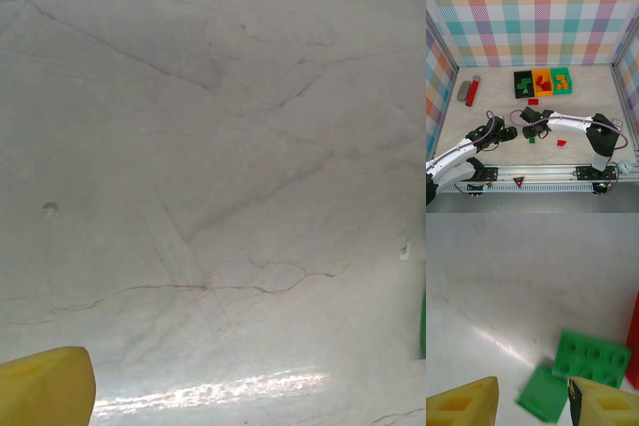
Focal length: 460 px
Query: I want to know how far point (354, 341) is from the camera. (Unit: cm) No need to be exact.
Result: About 18 cm.
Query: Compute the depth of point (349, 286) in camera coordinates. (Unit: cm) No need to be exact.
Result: About 18 cm.
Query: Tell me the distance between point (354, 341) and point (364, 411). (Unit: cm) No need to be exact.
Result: About 3 cm.
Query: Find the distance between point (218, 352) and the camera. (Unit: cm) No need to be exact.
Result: About 16 cm.
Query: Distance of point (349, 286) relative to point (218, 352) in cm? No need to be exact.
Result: About 6 cm.
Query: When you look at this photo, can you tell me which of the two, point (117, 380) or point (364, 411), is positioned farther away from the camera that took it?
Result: Point (364, 411).
